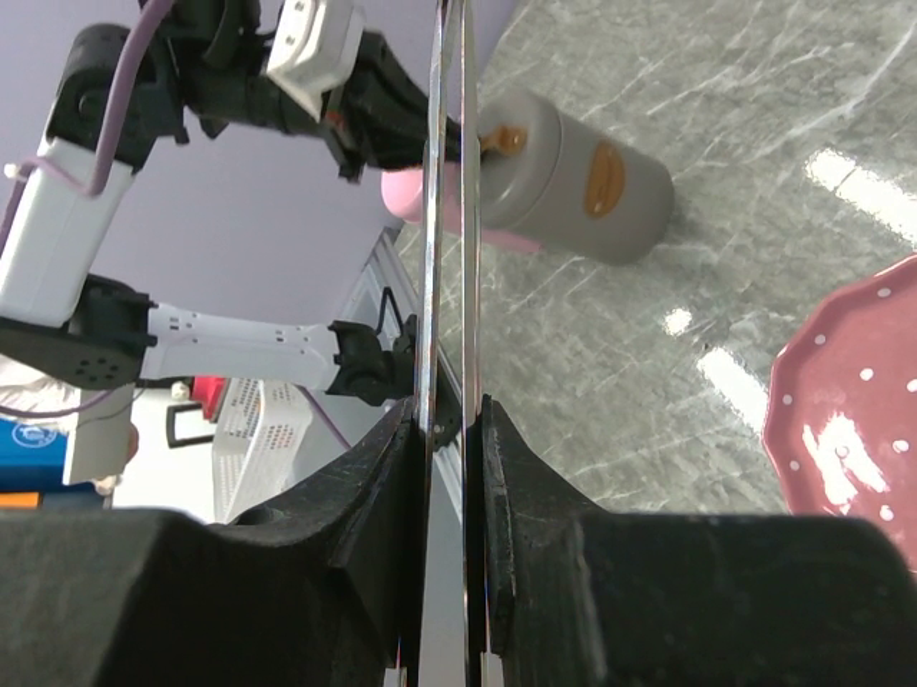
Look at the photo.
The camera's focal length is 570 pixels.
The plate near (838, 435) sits 12 inches from the gripper's fingertips.
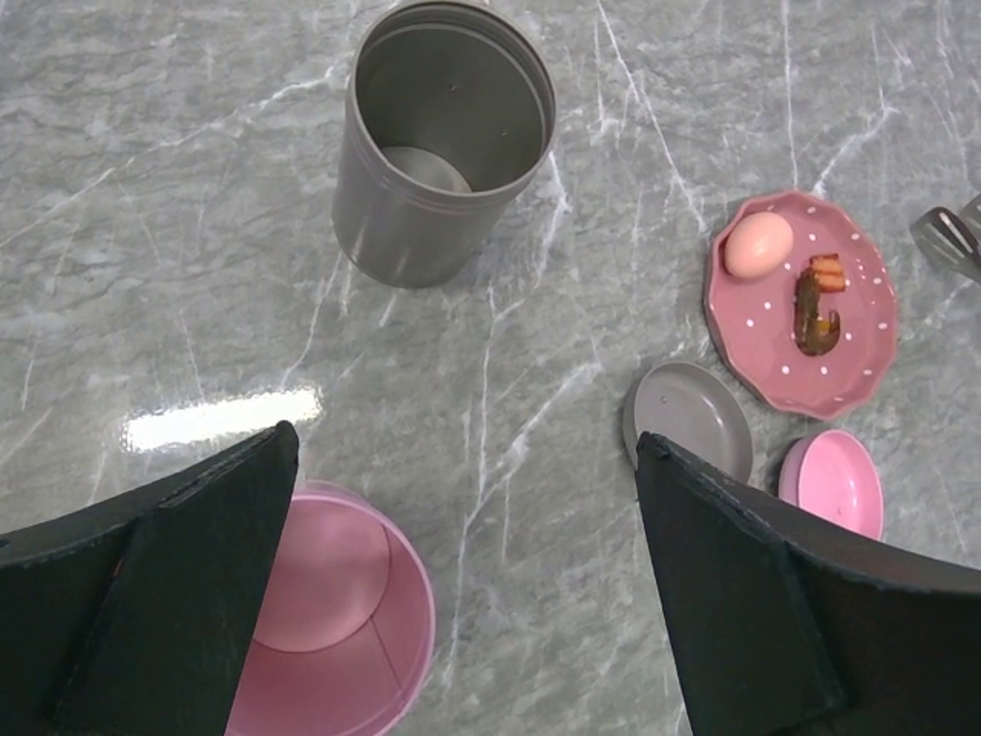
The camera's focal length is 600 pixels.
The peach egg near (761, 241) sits 16 inches from the gripper's fingertips.
